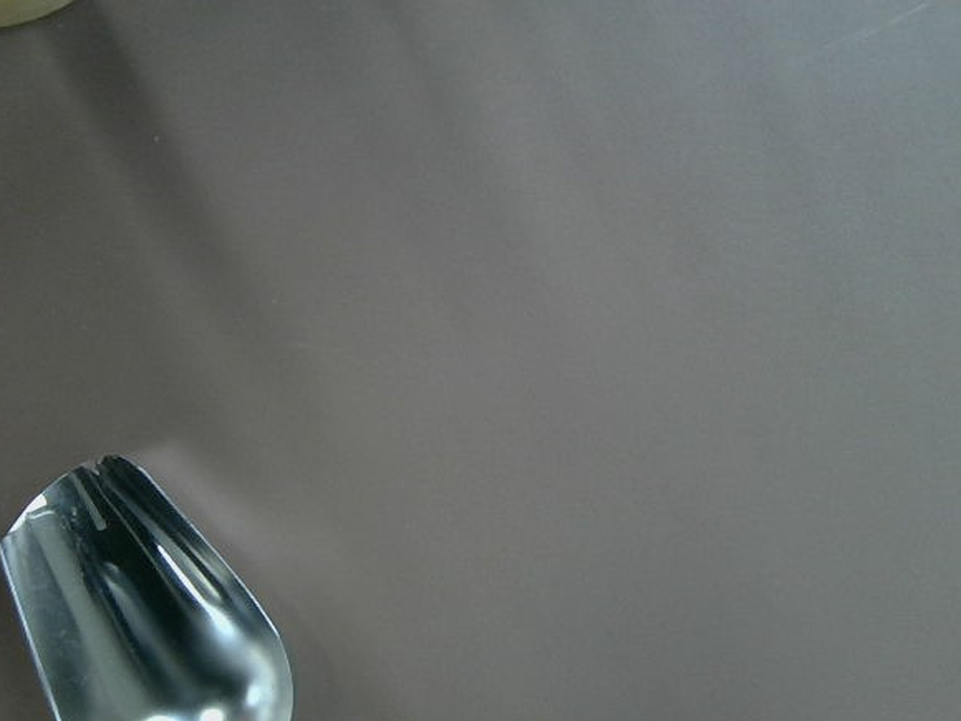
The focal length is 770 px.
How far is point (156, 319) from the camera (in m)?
0.316
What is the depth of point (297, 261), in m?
0.316
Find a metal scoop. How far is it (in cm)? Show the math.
Position in the image: (159, 658)
Opposite edges: (42, 679), (254, 599)
Span in pixels = √((254 − 42)² + (679 − 599)²) = 227 px
Physical span ≈ 9.0 cm
Depth = focal length × physical span ÷ span in pixels = 770 × 9.0 ÷ 227 = 30.5 cm
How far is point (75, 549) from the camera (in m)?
0.308
